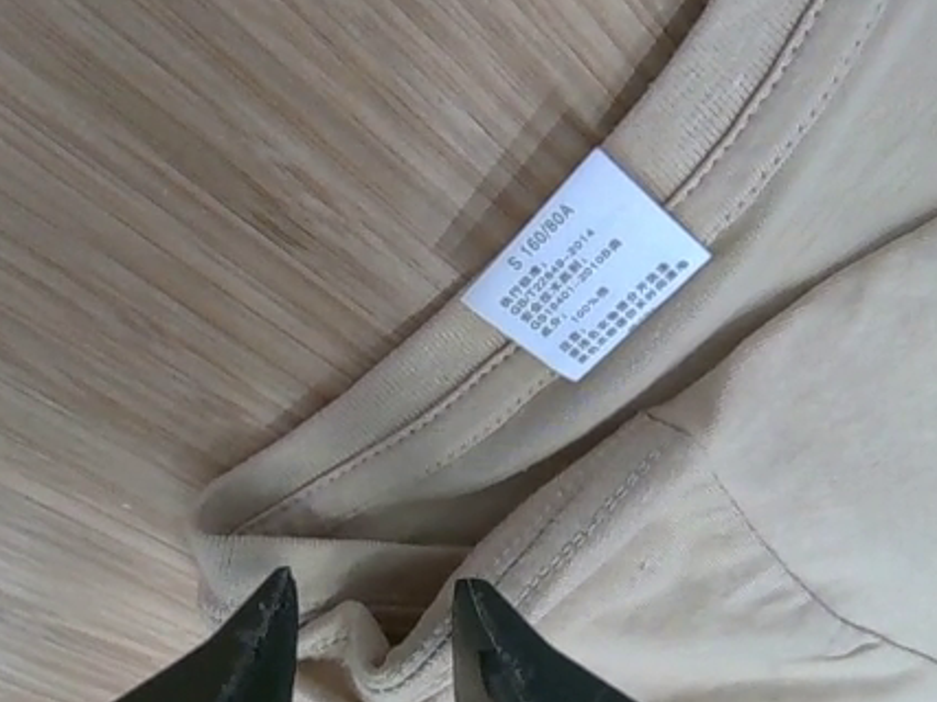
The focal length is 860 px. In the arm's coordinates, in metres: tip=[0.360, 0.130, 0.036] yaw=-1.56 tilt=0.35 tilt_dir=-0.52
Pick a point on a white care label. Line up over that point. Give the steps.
White care label: pixel (595, 264)
Going straight down, the gripper lands at: (358, 513)
Gap right in the picture ≈ 0.041 m
Gap up in the picture ≈ 0.049 m
Picture right, in the arm's axes = (cos(yaw), sin(yaw)) = (cos(-1.56), sin(-1.56)) = (0.011, -1.000)
Picture up, in the arm's axes = (-sin(yaw), cos(yaw)) = (1.000, 0.011)
Move = gap right × picture right + gap up × picture up = 0.041 × (0.011, -1.000) + 0.049 × (1.000, 0.011) = (0.049, -0.040) m
Target = tip + move = (0.360, 0.130) + (0.049, -0.040) = (0.409, 0.090) m
Length of the move = √(0.049² + (-0.040)²) = 0.063 m
Already lined up (within 0.02 m)? 0.063 ≥ 0.02, so no
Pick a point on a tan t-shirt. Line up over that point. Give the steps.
Tan t-shirt: pixel (815, 499)
Going straight down, the gripper lands at: (358, 513)
Gap right in the picture ≈ 0.100 m
Gap up in the picture ≈ -0.006 m
Picture right, in the arm's axes = (cos(yaw), sin(yaw)) = (cos(-1.56), sin(-1.56)) = (0.011, -1.000)
Picture up, in the arm's axes = (-sin(yaw), cos(yaw)) = (1.000, 0.011)
Move = gap right × picture right + gap up × picture up = 0.100 × (0.011, -1.000) + (-0.006) × (1.000, 0.011) = (-0.005, -0.100) m
Target = tip + move = (0.360, 0.130) + (-0.005, -0.100) = (0.355, 0.030) m
Length of the move = √((-0.005)² + (-0.100)²) = 0.100 m
Already lined up (within 0.02 m)? 0.100 ≥ 0.02, so no
